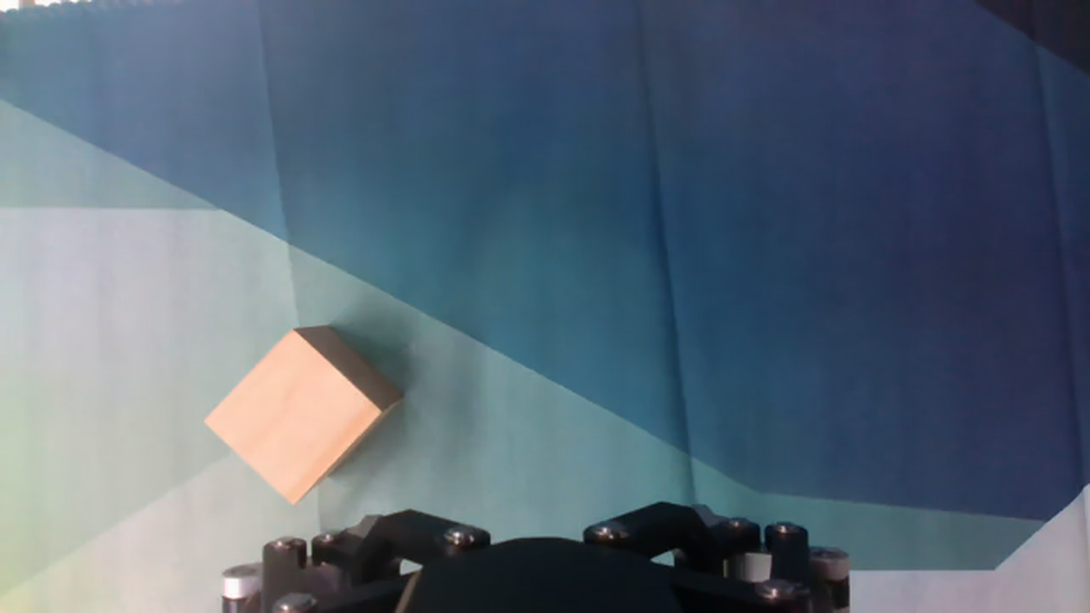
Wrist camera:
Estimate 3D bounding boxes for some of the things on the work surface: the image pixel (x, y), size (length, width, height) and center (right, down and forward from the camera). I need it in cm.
- wooden cube: [310, 401]; [6.5, 5.8, 5.9]; [-11.4, 4.9, 38.7] cm

